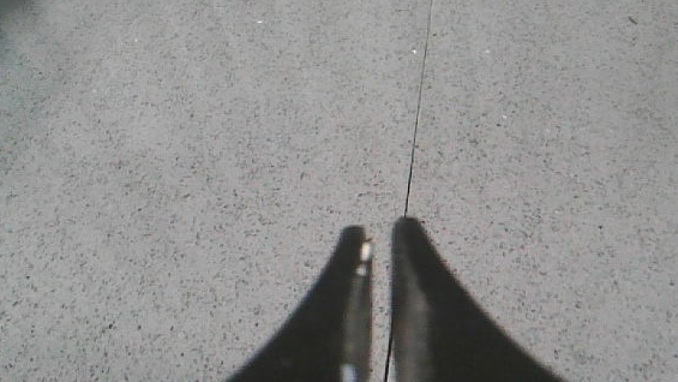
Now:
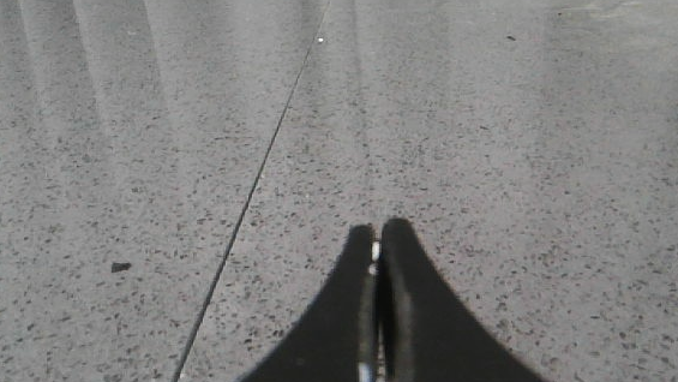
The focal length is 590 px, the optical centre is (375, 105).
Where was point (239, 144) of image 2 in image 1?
[377, 202]
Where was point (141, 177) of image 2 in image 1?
[305, 246]
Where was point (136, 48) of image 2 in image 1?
[265, 46]
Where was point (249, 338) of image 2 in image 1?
out of view
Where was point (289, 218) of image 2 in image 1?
hidden
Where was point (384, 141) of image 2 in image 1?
[502, 201]
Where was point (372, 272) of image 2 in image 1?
on the gripper
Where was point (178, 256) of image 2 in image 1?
hidden
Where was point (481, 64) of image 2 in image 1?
[597, 71]
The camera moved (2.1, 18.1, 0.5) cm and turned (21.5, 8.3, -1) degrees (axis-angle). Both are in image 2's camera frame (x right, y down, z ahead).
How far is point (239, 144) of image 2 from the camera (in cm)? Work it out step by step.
Same point in image 1: (377, 202)
Lens distortion: small
Corrected for the turn = (377, 202) rotated by (-21.5, -8.3, 1) degrees = (280, 460)
Disparity in y = 460 - 144 = 316 px
Pixels from centre = 460 - 105 = 355 px
Depth = (focal length × move down - pixels from centre × move ahead) / disparity = (590 × 18.1 - 355 × 0.5) / 316 = (10679 - 177.5) / 316 = 10501.5 / 316 = 33.2 cm
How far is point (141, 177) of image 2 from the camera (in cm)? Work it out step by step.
Same point in image 1: (305, 246)
Lens distortion: small
Corrected for the turn = (305, 246) rotated by (-21.5, -8.3, 1) degrees = (188, 525)
Disparity in y = 525 - 177 = 348 px
Pixels from centre = 525 - 105 = 420 px
Depth = (focal length × move down - pixels from centre × move ahead) / disparity = (590 × 18.1 - 420 × 0.5) / 348 = (10679 - 210) / 348 = 10469 / 348 = 30.1 cm
